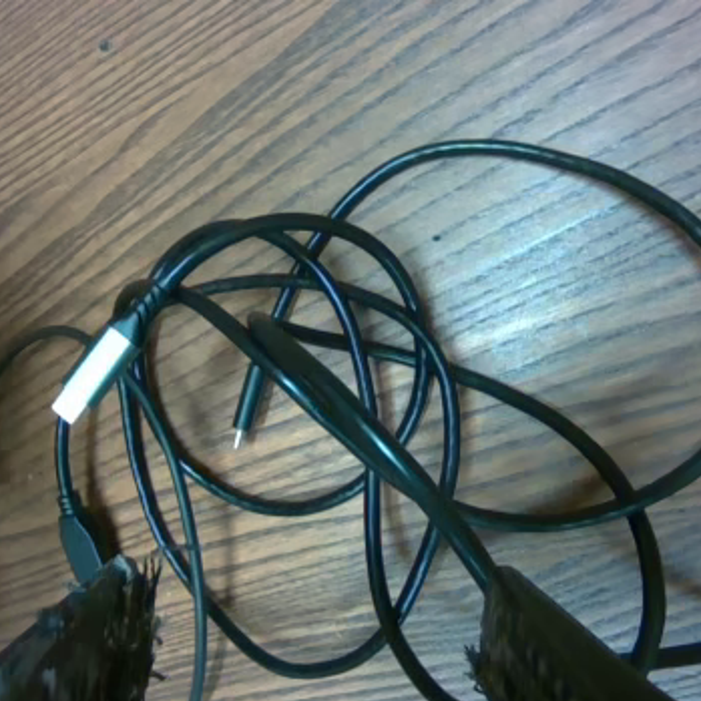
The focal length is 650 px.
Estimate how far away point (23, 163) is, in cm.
26.4
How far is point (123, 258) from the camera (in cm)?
24.7
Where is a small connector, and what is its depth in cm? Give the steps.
Position in the image: (105, 360)
Edge pixels: (56, 414), (138, 322)
Span in pixels = √((138 − 56)² + (414 − 322)²) = 123 px
Actual span ≈ 3.3 cm
Depth = focal length × actual span ÷ span in pixels = 650 × 3.3 ÷ 123 = 17.4 cm
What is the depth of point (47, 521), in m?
0.26
